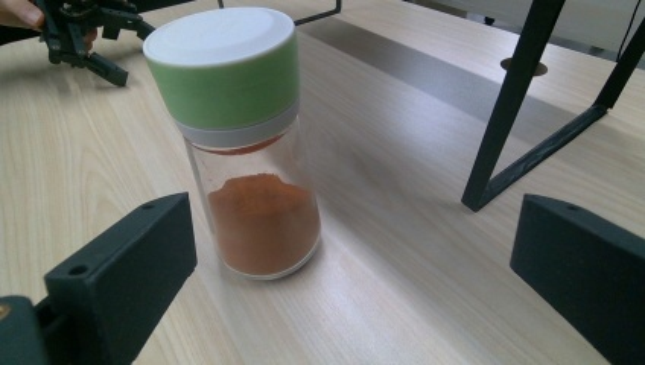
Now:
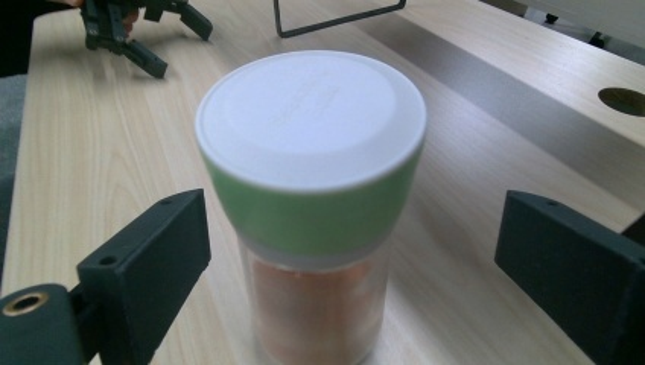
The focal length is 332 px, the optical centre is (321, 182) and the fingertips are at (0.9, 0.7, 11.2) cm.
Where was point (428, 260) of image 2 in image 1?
[361, 195]
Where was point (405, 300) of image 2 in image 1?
[342, 224]
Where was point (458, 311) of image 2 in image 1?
[386, 226]
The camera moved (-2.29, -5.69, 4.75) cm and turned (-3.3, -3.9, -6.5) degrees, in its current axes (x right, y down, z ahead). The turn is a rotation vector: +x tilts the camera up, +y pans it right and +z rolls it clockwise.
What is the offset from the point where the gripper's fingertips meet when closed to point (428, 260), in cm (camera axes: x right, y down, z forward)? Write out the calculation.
In image 1: (361, 195)
Lens distortion: small
Without the rotation = (361, 195) rotated by (3.3, 3.9, 6.5) degrees = (383, 182)
Shift in y = 182 - 260 = -78 px
Pixels from centre = 182 - 182 = 0 px
Depth = (focal length * move down - pixels from centre * move ahead) / shift = (332 * (-5.69) - 0 * 4.75) / (-78) = (-1889.08 - 0) / (-78) = -1889.08 / (-78) = 24.2 cm
Right of the camera = (x - centre x) * depth / focal length = (428 - 321) * 24.2 / 332 = 7.8 cm
Down from the camera = (y - centre y) * depth / focal length = (260 - 182) * 24.2 / 332 = 5.7 cm
Offset = (right, down, depth) - fingertips = (7.8, 5.7, 24.2) - (0.9, 0.7, 11.2) = (6.9, 5.0, 13.0) cm
Would the fingertips close on that exact spot? no
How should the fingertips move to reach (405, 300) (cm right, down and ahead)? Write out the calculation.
In image 1: (342, 224)
Lens distortion: small
Without the rotation = (342, 224) rotated by (3.3, 3.9, 6.5) degrees = (361, 208)
Shift in y = 208 - 300 = -92 px
Pixels from centre = 208 - 182 = 26 px
Depth = (focal length * move down - pixels from centre * move ahead) / shift = (332 * (-5.69) - 26 * 4.75) / (-92) = (-1889.08 - 123.5) / (-92) = -2012.58 / (-92) = 21.9 cm
Right of the camera = (x - centre x) * depth / focal length = (405 - 321) * 21.9 / 332 = 5.5 cm
Down from the camera = (y - centre y) * depth / focal length = (300 - 182) * 21.9 / 332 = 7.8 cm
Offset = (right, down, depth) - fingertips = (5.5, 7.8, 21.9) - (0.9, 0.7, 11.2) = (4.6, 7.1, 10.7) cm
Would the fingertips close on that exact spot? no
